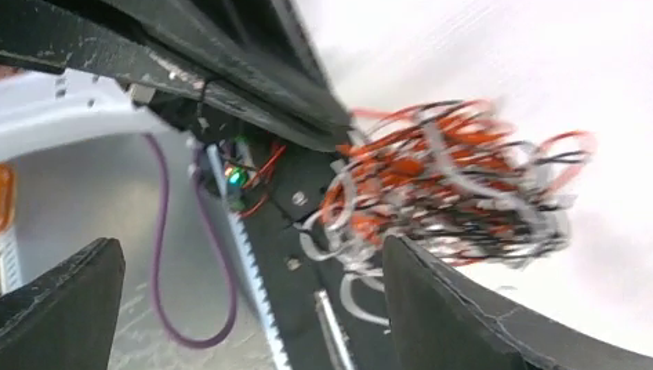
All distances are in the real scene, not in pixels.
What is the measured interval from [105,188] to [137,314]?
151 mm

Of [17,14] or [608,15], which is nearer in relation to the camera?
[17,14]

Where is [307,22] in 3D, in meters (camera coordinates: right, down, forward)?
(-0.018, -0.144, 0.529)

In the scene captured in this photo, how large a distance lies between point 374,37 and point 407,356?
393mm

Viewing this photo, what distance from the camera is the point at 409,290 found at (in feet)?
0.410

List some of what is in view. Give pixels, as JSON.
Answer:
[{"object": "wad", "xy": [460, 185]}]

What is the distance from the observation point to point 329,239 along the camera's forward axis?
0.473 metres

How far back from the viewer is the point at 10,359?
77 mm

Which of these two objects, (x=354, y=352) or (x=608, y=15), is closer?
(x=608, y=15)

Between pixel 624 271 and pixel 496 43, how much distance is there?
17.1cm

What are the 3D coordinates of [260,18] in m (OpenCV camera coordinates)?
(-0.024, -0.058, 0.207)

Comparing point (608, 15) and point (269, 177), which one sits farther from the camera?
point (269, 177)

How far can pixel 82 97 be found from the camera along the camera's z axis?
411 mm

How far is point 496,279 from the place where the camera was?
1.333ft

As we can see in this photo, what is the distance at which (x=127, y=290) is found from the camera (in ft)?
1.953

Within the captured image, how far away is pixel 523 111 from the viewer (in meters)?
0.415

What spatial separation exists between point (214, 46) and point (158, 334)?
1.478 feet

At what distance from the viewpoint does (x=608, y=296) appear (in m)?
0.370
